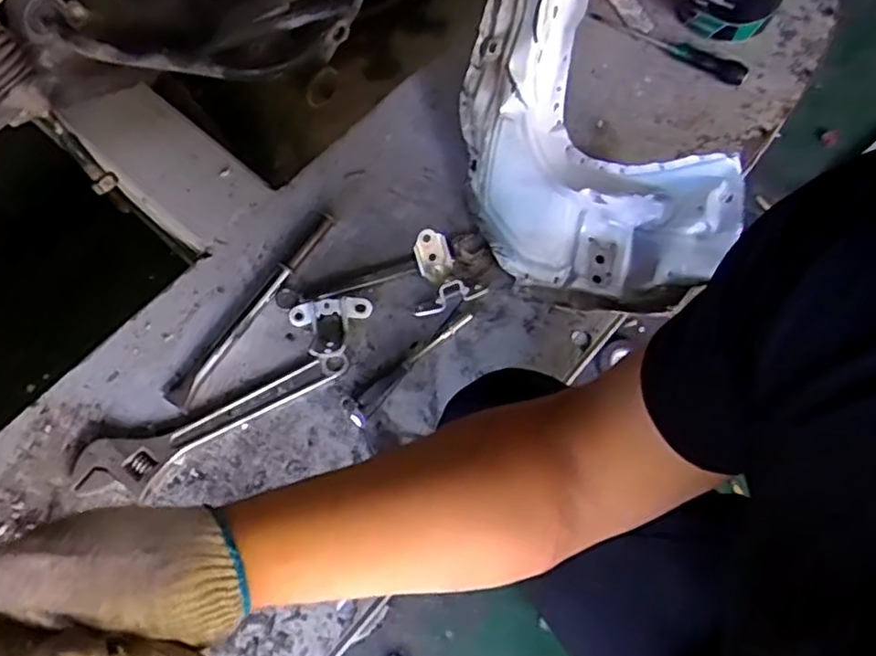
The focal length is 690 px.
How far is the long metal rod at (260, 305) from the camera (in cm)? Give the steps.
Opposite edges: (330, 214), (178, 403)
Physical span parallel to the image plane: about 33.0 cm
Apparent span = sqrt((330 - 178)^2 + (403 - 214)^2) = 243 px
Depth = focal length * physical span / apparent span = 690 * 33.0 / 243 = 93.7 cm
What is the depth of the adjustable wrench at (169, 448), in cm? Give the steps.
Opposite edges: (71, 473), (347, 369)
Physical span parallel to the image plane: about 36.8 cm
Apparent span = sqrt((347 - 71)^2 + (473 - 369)^2) = 295 px
Depth = focal length * physical span / apparent span = 690 * 36.8 / 295 = 86.1 cm
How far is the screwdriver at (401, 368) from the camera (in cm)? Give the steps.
Opposite edges: (350, 420), (462, 310)
Physical span parallel to the image plane: about 20.2 cm
Apparent span = sqrt((462 - 350)^2 + (420 - 310)^2) = 157 px
Depth = focal length * physical span / apparent span = 690 * 20.2 / 157 = 88.8 cm
